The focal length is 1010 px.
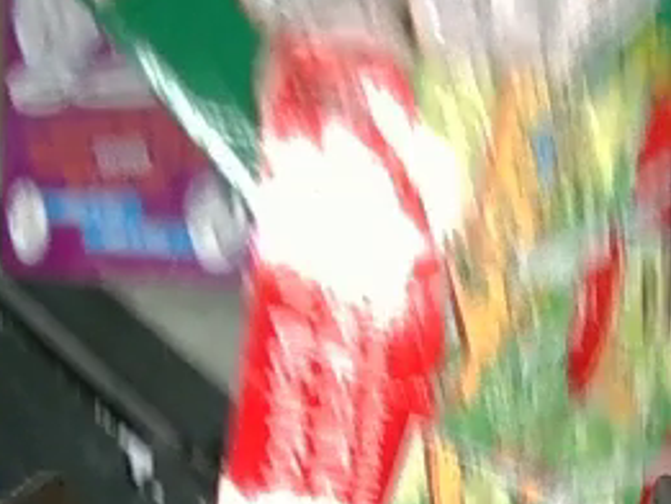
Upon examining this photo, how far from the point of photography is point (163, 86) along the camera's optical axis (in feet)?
0.913

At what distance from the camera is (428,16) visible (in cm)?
24.4

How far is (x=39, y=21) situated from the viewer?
35.9 centimetres

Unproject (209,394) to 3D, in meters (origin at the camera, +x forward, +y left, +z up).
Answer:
(0.342, 0.042, -0.049)

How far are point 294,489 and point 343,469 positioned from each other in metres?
0.015

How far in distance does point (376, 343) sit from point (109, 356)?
0.168 metres

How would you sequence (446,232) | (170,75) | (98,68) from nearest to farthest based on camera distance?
1. (446,232)
2. (170,75)
3. (98,68)

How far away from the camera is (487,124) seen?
22.0cm

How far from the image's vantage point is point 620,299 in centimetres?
20.8

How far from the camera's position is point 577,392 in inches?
8.36

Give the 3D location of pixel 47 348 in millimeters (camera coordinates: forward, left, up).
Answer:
(397, 111, -38)

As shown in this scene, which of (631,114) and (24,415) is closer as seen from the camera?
(631,114)

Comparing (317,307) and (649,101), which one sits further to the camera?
(317,307)

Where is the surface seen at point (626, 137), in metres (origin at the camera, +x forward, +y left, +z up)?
(0.206, -0.059, 0.023)

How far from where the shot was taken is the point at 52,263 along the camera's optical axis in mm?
347

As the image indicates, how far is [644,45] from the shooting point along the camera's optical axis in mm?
219

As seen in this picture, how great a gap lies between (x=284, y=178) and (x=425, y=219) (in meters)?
0.038

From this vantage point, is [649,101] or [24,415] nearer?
[649,101]

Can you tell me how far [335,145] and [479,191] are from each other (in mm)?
37

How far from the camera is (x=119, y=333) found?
1.214ft

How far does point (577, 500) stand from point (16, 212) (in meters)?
0.233

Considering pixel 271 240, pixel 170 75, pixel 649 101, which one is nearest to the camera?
pixel 649 101
